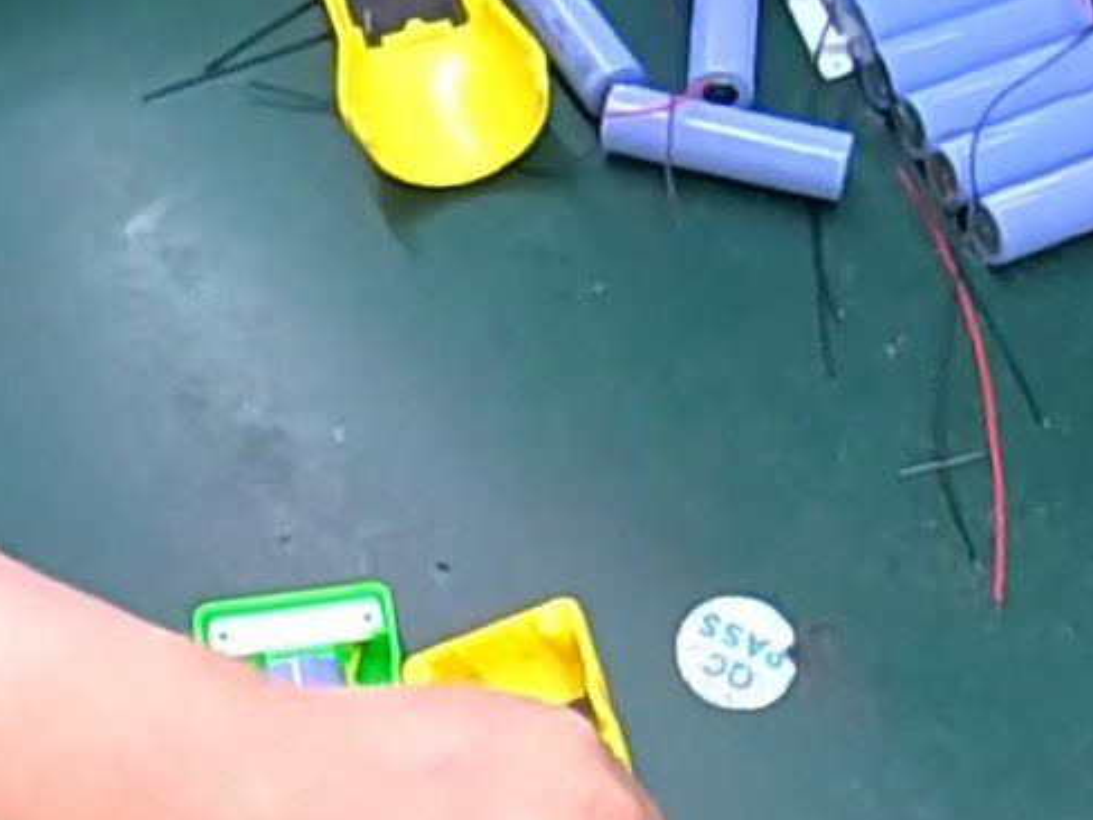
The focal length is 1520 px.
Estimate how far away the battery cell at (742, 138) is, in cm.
40.1
